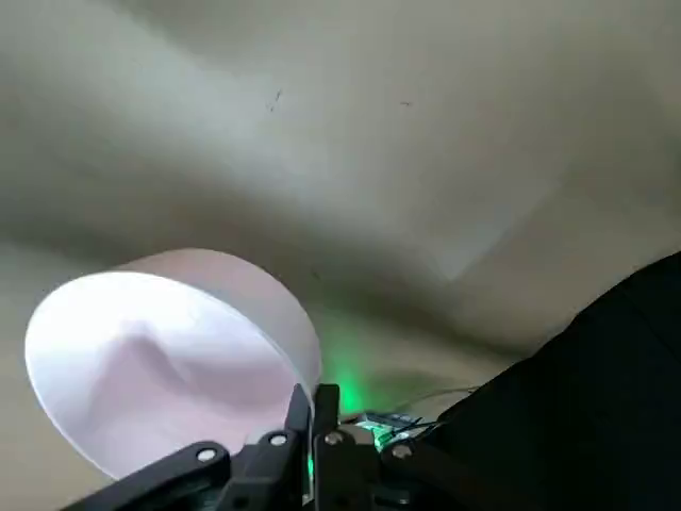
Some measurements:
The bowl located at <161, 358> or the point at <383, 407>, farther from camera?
the point at <383, 407>
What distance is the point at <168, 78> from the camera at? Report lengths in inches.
11.2 inches
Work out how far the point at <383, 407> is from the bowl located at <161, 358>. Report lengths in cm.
63.4 centimetres
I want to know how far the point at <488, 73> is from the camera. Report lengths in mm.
337 millimetres
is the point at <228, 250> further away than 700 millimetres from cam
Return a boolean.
false
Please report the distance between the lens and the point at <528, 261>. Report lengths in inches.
21.3 inches
